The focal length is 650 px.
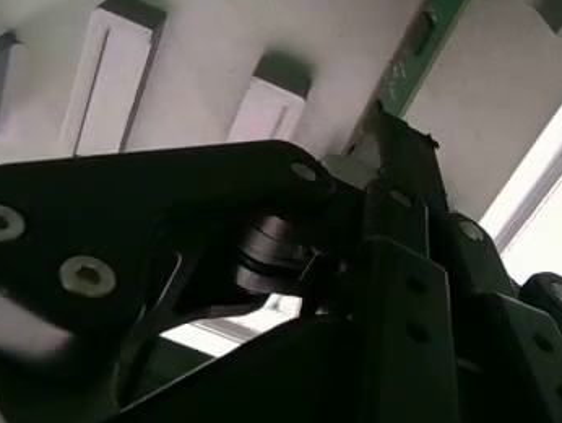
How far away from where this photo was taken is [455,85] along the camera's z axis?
0.631 ft

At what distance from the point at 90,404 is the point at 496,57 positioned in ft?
0.509

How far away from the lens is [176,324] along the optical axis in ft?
0.346

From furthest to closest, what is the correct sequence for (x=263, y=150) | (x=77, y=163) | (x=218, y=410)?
(x=263, y=150) > (x=77, y=163) > (x=218, y=410)

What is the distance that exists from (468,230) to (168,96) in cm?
11.4

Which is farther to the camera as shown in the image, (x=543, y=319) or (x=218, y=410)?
(x=543, y=319)

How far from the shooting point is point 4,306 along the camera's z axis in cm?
7.2

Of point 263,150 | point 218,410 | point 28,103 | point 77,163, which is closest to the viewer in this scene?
point 218,410

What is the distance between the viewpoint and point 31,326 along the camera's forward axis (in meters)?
0.071

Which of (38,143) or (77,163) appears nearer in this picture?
(77,163)

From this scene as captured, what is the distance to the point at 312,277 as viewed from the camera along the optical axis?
11.7 cm

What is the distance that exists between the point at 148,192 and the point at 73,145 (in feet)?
0.415

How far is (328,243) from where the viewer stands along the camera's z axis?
120 millimetres

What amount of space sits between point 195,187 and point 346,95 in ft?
0.358

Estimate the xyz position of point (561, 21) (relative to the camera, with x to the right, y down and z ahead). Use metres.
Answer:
(0.073, -0.049, 0.159)

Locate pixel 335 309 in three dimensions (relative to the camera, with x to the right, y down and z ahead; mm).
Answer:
(9, 16, 103)

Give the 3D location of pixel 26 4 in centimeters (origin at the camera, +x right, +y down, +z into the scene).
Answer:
(-7.5, -6.2, 19.8)

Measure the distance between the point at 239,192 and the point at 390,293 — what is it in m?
0.030

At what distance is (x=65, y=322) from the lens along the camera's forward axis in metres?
0.071

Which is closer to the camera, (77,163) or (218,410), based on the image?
(218,410)

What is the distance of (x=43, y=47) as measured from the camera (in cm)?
20.5

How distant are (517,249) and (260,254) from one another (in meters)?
0.146

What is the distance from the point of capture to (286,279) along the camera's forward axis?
118 mm
